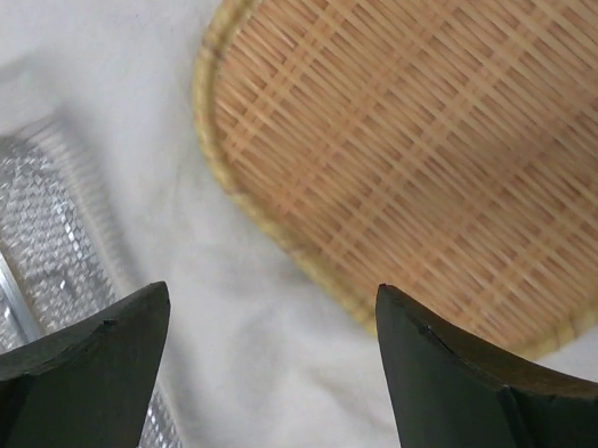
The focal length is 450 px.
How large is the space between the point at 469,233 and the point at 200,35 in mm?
149

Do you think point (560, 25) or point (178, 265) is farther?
point (178, 265)

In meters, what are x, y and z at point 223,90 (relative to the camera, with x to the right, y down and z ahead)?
(-0.033, -0.058, 0.196)

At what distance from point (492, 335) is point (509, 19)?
13.2cm

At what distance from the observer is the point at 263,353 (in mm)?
233

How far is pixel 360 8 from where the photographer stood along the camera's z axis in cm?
18.5

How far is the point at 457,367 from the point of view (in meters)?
0.080

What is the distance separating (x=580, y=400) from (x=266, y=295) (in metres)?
0.187

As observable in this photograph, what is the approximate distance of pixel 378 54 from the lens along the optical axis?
0.620 ft

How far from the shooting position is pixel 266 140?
198mm

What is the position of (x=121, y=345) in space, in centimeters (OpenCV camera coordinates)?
(-4.3, 2.9, 10.5)

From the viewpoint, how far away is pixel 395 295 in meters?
0.130

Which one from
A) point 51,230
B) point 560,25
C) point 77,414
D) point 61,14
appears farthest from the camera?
point 51,230

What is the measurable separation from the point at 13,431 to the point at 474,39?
196mm

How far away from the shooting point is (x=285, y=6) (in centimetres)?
18.9

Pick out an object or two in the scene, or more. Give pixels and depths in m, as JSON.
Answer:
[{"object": "tray", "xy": [16, 231], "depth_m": 0.201}]

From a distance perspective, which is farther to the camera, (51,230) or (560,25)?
(51,230)

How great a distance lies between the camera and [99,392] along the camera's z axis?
93 mm
